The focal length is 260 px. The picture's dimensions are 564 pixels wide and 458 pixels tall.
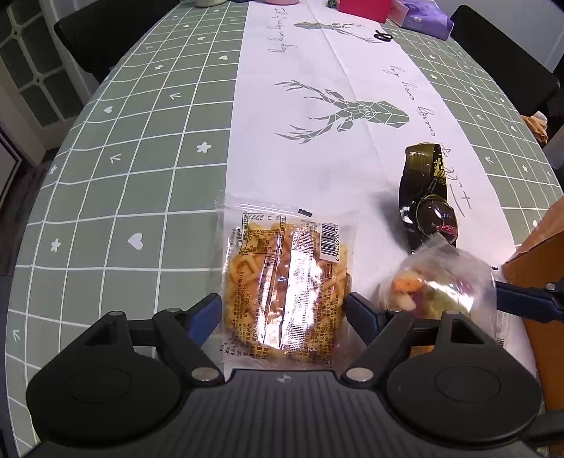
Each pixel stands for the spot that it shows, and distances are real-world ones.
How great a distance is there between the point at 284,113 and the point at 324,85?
0.262 feet

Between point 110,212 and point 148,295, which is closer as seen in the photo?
point 148,295

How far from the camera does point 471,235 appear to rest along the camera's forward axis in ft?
0.659

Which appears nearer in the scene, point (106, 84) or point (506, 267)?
point (506, 267)

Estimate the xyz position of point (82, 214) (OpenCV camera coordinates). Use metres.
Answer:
(-0.186, -0.020, 0.192)

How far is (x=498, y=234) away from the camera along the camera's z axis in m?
0.204

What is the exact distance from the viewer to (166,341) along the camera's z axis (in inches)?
2.95

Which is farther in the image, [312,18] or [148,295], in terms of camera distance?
[312,18]

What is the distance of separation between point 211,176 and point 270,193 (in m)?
0.053

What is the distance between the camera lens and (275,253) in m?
0.153

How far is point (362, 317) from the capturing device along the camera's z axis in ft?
0.362

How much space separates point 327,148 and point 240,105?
0.349ft

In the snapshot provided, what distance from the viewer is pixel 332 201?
0.206m

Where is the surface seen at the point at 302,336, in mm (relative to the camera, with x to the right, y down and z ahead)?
(10, 54, 133)

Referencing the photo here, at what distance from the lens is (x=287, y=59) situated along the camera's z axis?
0.993ft

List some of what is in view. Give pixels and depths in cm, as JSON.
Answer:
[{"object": "white runner", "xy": [317, 141], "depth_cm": 23.4}, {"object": "table", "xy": [141, 197], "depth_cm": 20.1}]

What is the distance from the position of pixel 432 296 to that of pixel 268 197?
139 millimetres

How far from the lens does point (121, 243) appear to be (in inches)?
7.21
